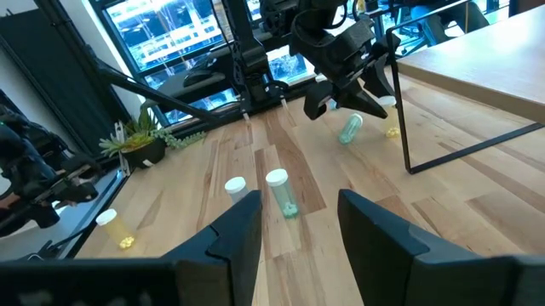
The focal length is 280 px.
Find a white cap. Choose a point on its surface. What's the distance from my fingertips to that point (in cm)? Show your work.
Where the fingertips would meet: at (305, 200), depth: about 10.9 cm
White cap: at (277, 177), depth: about 33.3 cm
Ahead = object depth - fingertip depth = 33.3 - 10.9 = 22.4 cm
Right of the fingertips: about -1.2 cm
Down from the fingertips: about 1.0 cm
Distance = sqrt(ahead^2 + right^2 + down^2) = sqrt(22.4^2 + (-1.2)^2 + 1.0^2) = 22.5 cm
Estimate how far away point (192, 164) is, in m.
0.597
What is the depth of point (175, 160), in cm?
64.5
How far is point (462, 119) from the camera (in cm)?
41.5
